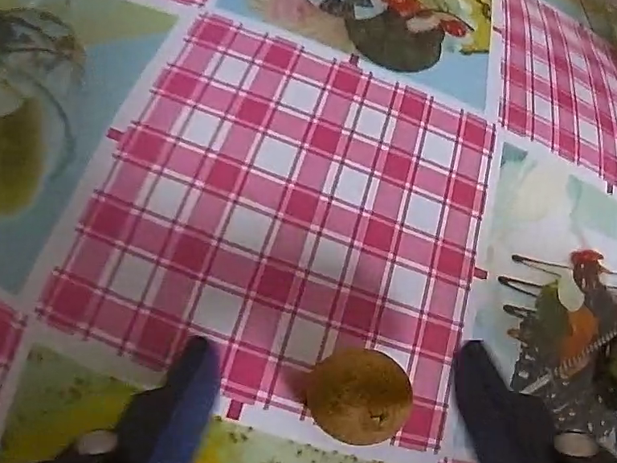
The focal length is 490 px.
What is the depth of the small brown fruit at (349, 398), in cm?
12.1
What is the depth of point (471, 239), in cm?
16.2
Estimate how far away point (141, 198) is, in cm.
13.6
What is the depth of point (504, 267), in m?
0.16
